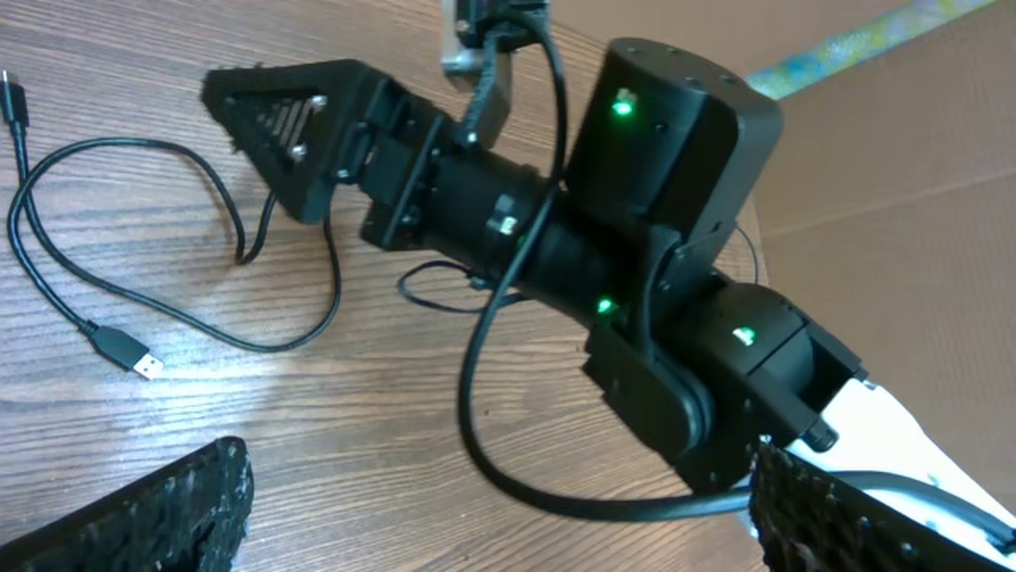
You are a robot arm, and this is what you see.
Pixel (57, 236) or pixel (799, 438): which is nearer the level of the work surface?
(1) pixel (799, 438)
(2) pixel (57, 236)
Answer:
(2) pixel (57, 236)
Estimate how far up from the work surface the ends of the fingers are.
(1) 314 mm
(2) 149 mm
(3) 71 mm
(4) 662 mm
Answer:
(1) 314 mm
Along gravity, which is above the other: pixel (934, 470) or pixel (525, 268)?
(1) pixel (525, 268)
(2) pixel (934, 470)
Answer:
(2) pixel (934, 470)
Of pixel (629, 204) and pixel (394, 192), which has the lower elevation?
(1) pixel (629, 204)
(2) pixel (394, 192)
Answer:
(2) pixel (394, 192)
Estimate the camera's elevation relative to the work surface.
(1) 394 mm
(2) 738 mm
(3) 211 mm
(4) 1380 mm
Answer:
(1) 394 mm
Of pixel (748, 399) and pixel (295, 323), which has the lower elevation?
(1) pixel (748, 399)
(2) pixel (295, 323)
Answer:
(2) pixel (295, 323)
